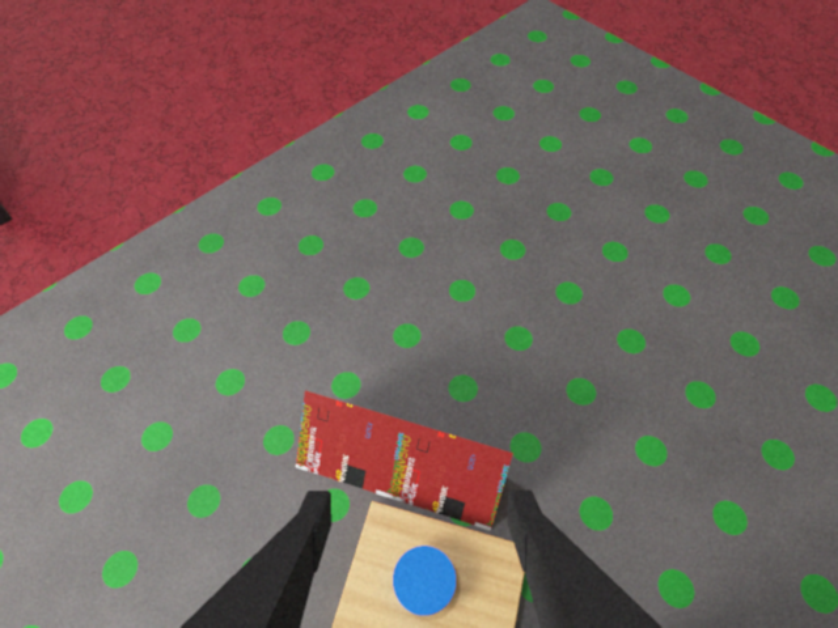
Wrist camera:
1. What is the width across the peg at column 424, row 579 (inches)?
around 1.2 inches
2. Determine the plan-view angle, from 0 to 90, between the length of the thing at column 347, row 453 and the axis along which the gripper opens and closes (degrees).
around 18°
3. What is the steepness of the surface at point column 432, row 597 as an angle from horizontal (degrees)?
around 0°
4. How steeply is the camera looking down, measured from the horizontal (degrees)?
around 59°
